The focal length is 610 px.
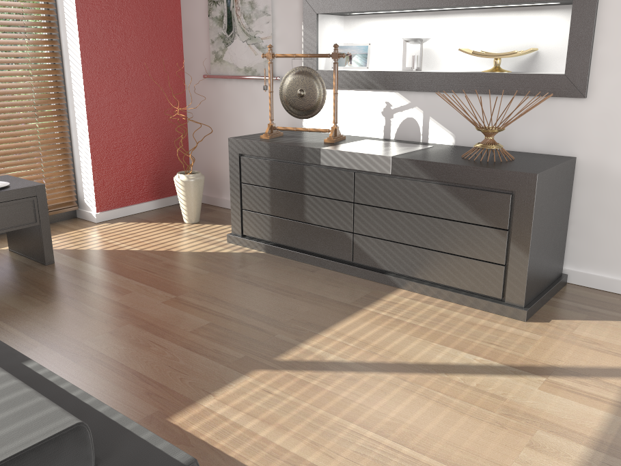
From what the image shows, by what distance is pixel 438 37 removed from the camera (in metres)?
3.31

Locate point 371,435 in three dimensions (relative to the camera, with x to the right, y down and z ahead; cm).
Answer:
(18, 58, 174)

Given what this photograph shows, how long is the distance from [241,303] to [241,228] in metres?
0.86

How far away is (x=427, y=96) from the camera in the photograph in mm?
3154

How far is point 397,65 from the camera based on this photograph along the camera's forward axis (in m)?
3.50

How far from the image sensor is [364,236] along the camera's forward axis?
2.91 meters

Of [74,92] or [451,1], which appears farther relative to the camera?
[74,92]

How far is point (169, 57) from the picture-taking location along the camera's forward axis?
4.15m

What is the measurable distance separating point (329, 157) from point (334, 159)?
30 mm

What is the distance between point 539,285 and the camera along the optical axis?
2600mm

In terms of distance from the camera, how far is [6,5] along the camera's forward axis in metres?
3.42

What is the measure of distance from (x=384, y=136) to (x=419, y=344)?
1447 millimetres

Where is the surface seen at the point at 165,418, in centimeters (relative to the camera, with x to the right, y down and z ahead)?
(-43, 56, 182)

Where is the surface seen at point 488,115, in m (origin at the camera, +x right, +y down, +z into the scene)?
(0.87, -0.57, 2.97)

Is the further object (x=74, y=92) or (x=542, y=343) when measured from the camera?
(x=74, y=92)

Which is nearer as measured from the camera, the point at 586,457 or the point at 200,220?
the point at 586,457

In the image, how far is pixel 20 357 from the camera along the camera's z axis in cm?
179

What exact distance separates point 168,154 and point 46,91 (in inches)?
35.7

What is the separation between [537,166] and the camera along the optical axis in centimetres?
248

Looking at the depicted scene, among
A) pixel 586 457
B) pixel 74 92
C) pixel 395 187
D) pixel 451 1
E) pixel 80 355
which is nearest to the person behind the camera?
pixel 586 457

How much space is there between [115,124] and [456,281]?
8.07 feet

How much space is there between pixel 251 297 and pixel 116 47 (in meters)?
2.07

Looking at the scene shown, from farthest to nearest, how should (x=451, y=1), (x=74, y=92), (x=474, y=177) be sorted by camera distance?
(x=74, y=92) → (x=451, y=1) → (x=474, y=177)
